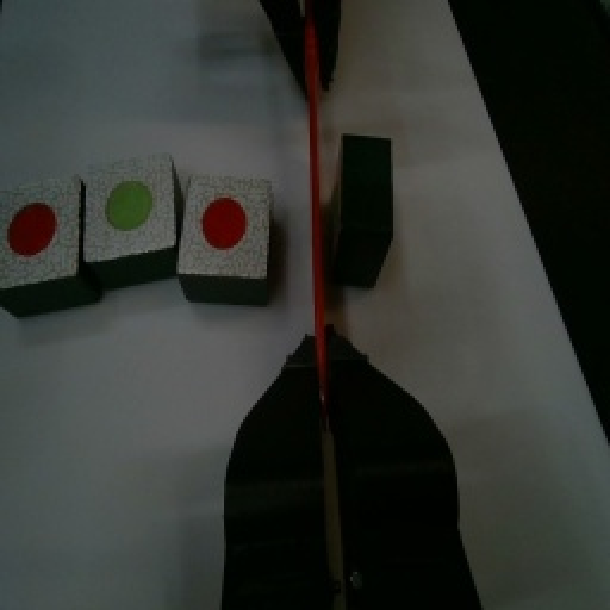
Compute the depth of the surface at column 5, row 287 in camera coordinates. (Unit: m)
0.127 meters
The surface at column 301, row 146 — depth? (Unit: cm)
17.1 centimeters
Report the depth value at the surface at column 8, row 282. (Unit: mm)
128 millimeters
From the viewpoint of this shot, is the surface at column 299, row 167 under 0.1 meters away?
no
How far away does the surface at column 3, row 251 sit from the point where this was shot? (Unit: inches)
5.1 inches
